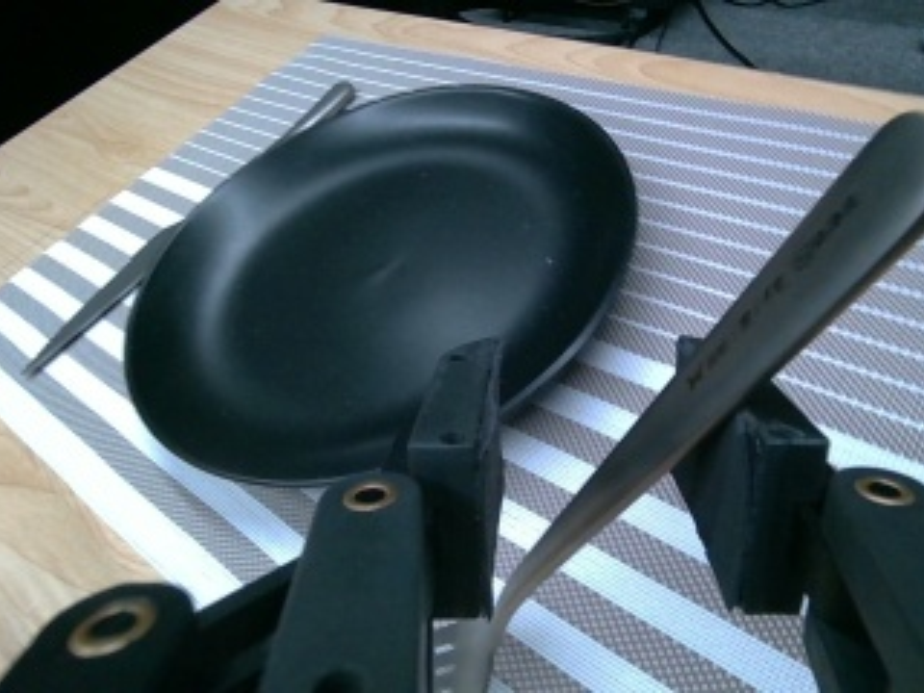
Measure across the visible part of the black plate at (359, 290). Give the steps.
Actual span ≈ 20.4 cm
Edges: (128, 384), (629, 175)
Apparent span = √((629 − 128)² + (384 − 175)²) = 543 px
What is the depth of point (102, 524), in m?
0.23
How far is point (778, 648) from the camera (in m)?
0.16
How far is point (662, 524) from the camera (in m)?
0.19
